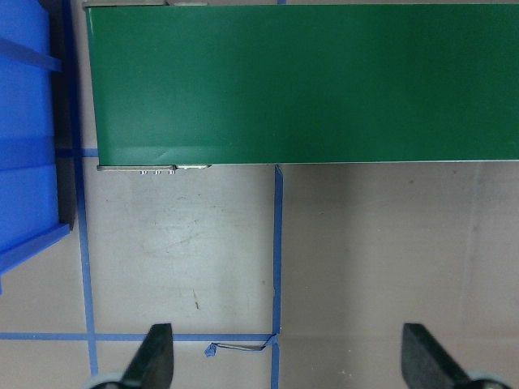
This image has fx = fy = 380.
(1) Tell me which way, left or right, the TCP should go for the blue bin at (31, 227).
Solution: Left for the blue bin at (31, 227).
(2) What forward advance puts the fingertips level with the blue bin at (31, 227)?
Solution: Approximately 23.0cm.
